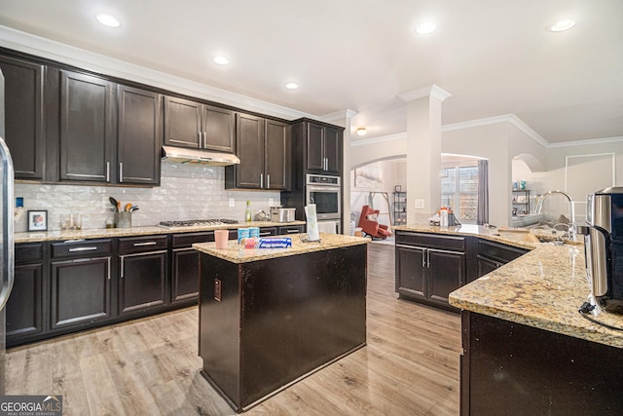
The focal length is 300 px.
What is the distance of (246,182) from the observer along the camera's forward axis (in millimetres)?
4184

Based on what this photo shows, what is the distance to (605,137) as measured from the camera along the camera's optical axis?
7.05 metres

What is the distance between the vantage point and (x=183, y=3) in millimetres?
2287

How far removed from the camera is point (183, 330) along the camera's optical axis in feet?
9.11

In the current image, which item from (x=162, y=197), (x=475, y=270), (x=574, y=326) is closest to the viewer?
(x=574, y=326)

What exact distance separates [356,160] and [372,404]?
619 centimetres

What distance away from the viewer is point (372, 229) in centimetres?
904

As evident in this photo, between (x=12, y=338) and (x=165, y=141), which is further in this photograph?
(x=165, y=141)

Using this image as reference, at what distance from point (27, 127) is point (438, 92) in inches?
179

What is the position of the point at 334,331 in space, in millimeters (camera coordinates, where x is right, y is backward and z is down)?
(174, -2246, 941)

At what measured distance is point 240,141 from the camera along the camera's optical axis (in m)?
4.11

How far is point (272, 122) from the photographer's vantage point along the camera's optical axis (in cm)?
446

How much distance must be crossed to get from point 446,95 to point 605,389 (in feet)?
13.4

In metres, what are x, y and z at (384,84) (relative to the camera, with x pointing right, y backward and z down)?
(0.96, -3.85, -1.61)

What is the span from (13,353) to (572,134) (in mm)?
9885

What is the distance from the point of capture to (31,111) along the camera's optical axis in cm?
262

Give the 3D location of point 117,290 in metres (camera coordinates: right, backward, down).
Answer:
(-1.88, -2.86, 0.80)

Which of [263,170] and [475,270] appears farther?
[263,170]

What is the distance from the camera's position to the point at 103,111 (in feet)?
9.90

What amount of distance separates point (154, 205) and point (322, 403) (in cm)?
298

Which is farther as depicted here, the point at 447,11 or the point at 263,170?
the point at 263,170

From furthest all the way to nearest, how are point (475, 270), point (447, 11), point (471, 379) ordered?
point (475, 270) > point (447, 11) > point (471, 379)

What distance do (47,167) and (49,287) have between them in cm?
109
